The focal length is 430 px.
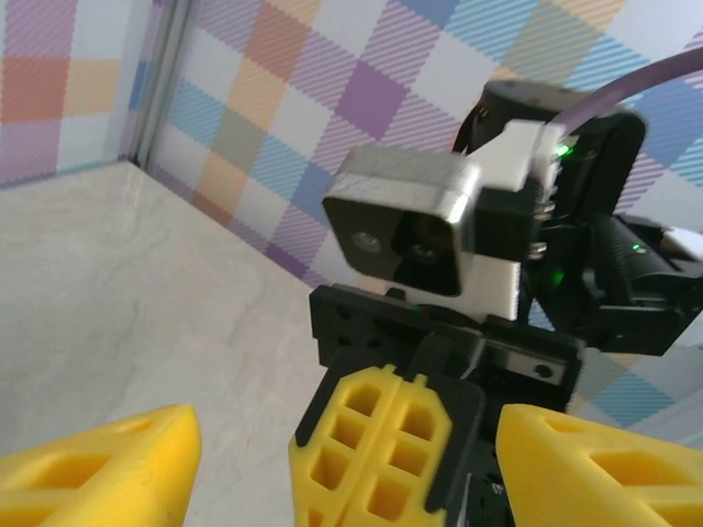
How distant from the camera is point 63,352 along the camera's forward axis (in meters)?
0.44

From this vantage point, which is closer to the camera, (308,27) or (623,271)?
(623,271)

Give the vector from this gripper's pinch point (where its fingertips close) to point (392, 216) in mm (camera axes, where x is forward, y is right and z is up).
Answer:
(25, 12, 48)

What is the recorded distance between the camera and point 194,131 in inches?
30.38

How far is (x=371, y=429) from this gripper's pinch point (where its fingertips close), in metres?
0.04

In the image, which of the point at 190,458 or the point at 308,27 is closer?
the point at 190,458

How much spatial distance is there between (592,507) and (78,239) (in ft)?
2.10

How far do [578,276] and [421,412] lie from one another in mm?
133

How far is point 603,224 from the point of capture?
0.20 meters

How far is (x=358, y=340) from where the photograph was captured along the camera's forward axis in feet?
0.55

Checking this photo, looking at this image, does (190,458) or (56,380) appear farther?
(56,380)

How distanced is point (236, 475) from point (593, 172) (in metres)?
0.41

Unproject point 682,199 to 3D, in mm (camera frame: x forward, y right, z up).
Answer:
(572, 453, 88)

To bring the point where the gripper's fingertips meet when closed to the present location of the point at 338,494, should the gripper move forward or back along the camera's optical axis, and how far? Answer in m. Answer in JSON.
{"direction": "forward", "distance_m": 0.027}

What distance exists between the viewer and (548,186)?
12.8 cm

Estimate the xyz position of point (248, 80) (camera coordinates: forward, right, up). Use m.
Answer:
(0.705, -0.158, 0.303)

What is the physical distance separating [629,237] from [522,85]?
0.11m

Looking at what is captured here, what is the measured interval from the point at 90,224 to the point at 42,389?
27.0cm

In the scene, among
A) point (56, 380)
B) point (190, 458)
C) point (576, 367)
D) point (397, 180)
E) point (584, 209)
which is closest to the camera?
point (190, 458)

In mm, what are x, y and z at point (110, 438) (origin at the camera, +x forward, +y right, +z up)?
(74, -41, -30)

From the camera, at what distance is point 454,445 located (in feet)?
0.40

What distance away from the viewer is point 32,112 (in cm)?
57.3

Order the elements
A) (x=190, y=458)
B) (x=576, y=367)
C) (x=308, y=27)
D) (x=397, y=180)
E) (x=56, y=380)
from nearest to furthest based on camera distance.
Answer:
1. (x=190, y=458)
2. (x=397, y=180)
3. (x=576, y=367)
4. (x=56, y=380)
5. (x=308, y=27)

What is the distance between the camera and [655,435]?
62.3 centimetres

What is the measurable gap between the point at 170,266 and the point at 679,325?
0.57 m

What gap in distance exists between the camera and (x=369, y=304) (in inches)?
6.45

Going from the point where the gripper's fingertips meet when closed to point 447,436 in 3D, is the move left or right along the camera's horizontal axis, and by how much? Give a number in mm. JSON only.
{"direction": "right", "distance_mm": 29}
